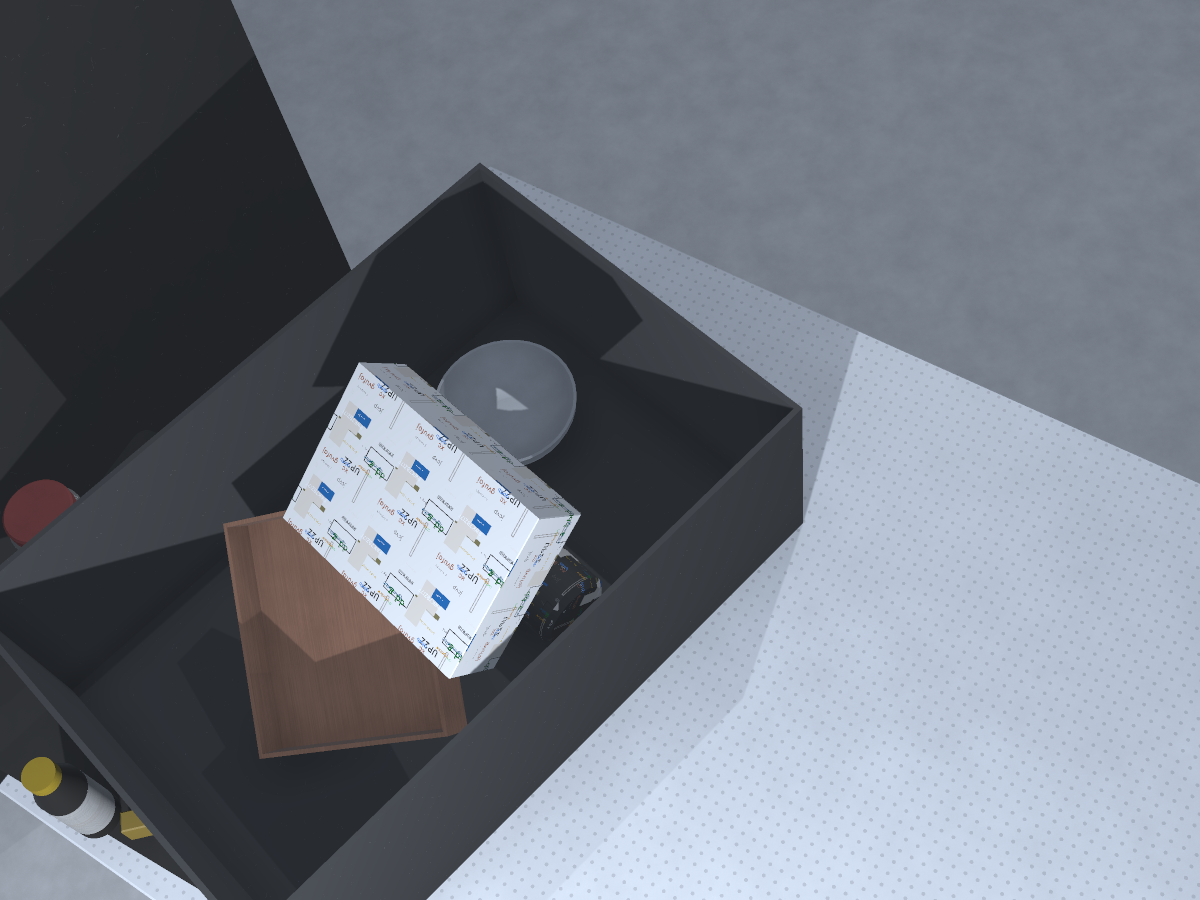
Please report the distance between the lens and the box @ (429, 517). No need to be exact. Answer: 1.2 metres
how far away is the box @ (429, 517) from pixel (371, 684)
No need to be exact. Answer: 0.2 metres
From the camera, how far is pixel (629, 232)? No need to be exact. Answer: 1.7 metres
